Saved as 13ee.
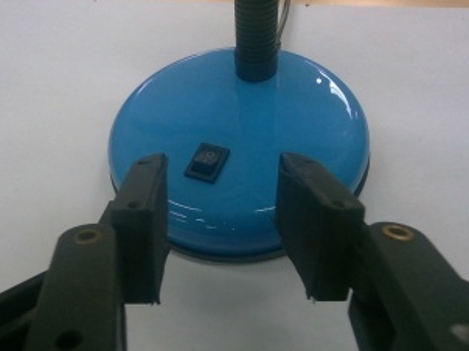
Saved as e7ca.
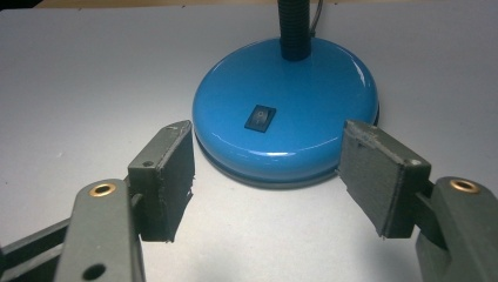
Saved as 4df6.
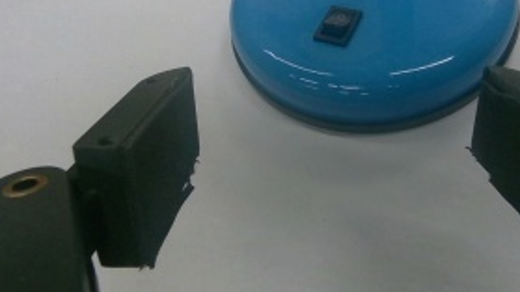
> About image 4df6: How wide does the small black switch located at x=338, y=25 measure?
1.4cm
